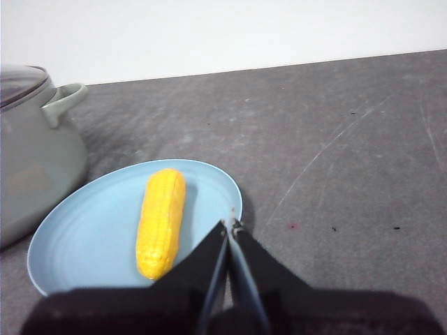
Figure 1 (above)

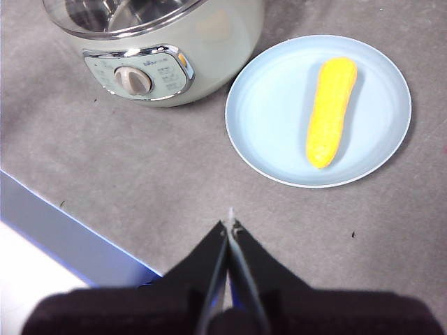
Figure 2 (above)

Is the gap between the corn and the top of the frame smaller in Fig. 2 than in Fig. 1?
yes

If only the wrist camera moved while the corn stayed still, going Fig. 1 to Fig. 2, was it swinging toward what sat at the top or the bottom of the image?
the bottom

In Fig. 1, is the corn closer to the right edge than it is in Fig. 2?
no

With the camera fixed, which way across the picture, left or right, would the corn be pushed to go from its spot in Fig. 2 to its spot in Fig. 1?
left

